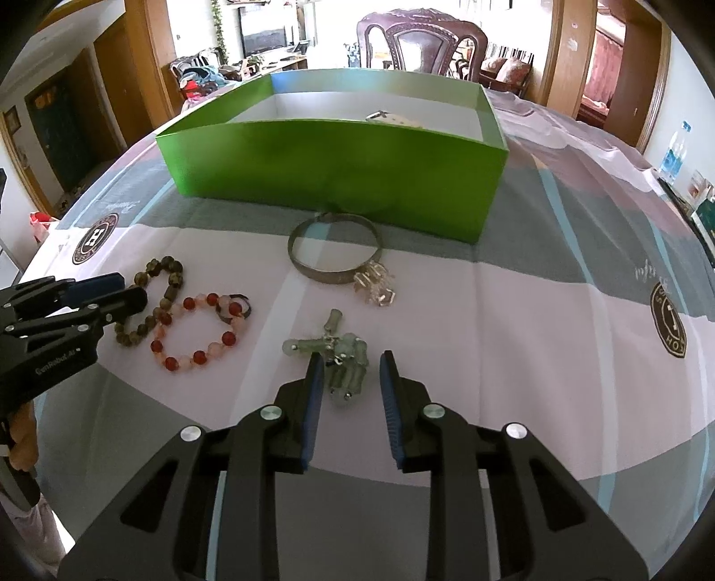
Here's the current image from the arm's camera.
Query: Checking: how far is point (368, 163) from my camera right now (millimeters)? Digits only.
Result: 149
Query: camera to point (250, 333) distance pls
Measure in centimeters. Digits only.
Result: 14
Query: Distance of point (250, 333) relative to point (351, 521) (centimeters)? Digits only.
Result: 11
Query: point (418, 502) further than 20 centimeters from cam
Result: no
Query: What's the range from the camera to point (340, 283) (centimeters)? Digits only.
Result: 16
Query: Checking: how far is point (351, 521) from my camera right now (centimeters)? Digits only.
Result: 9
